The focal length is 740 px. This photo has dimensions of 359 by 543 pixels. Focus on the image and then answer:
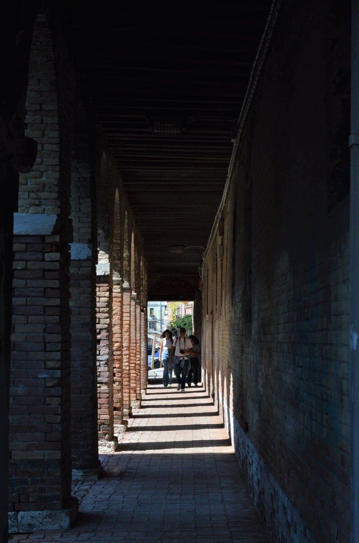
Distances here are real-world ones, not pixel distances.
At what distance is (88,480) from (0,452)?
5003 millimetres

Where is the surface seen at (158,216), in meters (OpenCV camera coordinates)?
(-0.48, -1.22, 16.52)

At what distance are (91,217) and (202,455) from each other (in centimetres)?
413

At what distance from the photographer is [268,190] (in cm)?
675

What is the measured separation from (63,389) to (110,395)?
12.6ft

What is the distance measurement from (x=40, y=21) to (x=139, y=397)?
13024 millimetres

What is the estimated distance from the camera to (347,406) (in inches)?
139

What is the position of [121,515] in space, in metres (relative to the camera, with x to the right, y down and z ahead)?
(-0.55, 2.32, 7.04)

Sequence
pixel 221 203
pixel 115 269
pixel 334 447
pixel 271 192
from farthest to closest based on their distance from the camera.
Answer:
pixel 221 203
pixel 115 269
pixel 271 192
pixel 334 447

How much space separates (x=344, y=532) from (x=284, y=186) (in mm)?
2849

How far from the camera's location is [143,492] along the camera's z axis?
812cm

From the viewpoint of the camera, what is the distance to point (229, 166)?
11.7m

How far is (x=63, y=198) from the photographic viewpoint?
6.76 m

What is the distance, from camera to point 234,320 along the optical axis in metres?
10.8

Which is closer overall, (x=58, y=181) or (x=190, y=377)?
(x=58, y=181)

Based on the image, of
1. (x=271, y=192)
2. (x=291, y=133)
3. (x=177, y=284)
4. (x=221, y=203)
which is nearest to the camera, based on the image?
(x=291, y=133)

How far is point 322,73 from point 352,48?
886 mm

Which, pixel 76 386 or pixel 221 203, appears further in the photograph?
pixel 221 203

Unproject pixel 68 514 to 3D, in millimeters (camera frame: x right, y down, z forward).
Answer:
(-962, 2106, 6422)

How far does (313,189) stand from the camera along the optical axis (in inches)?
176

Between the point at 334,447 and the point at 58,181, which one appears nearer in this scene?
the point at 334,447

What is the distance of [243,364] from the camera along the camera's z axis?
30.3ft

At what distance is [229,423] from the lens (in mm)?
11820
